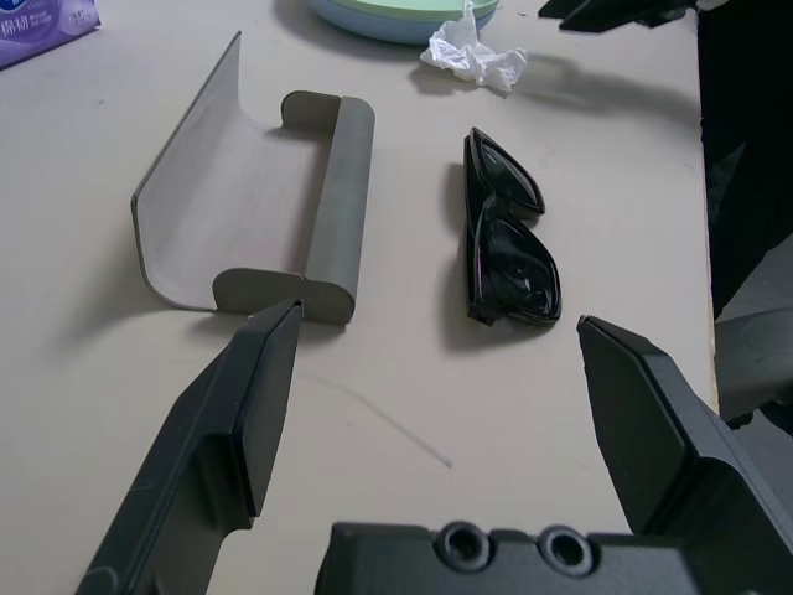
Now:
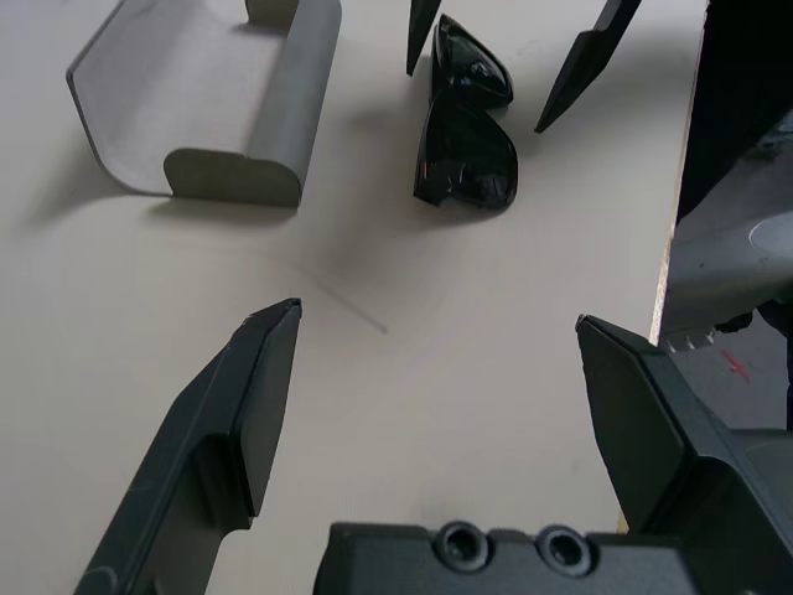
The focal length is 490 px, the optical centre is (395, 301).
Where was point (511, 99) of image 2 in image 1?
[542, 211]
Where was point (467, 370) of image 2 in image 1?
[535, 505]
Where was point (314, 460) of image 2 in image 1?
out of view
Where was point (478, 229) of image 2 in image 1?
[526, 345]
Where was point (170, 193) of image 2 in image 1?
[213, 309]
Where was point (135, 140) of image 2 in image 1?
[176, 250]
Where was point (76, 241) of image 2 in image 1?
[114, 361]
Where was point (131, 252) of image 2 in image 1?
[174, 374]
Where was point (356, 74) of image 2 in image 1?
[389, 182]
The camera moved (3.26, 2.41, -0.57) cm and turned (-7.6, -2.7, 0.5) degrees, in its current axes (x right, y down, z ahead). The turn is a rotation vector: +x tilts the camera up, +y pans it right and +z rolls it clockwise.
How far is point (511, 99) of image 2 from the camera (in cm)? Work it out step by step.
In image 1: (542, 211)
Lens distortion: small
Without the rotation = (542, 211) rotated by (7.6, 2.7, -0.5) degrees = (572, 138)
Parallax in x = 572 - 511 = 61 px
Pixels from centre = 572 - 395 = 177 px
Depth = (focal length * move right - pixels from centre * move ahead) / parallax = (490 * 3.26 - 177 * (-0.57)) / 61 = (1597.4 - (-100.89)) / 61 = 1698.29 / 61 = 27.8 cm
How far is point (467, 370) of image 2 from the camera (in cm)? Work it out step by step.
In image 1: (535, 505)
Lens distortion: small
Without the rotation = (535, 505) rotated by (7.6, 2.7, -0.5) degrees = (555, 433)
Parallax in x = 555 - 467 = 88 px
Pixels from centre = 555 - 395 = 160 px
Depth = (focal length * move right - pixels from centre * move ahead) / parallax = (490 * 3.26 - 160 * (-0.57)) / 88 = (1597.4 - (-91.2)) / 88 = 1688.6 / 88 = 19.2 cm
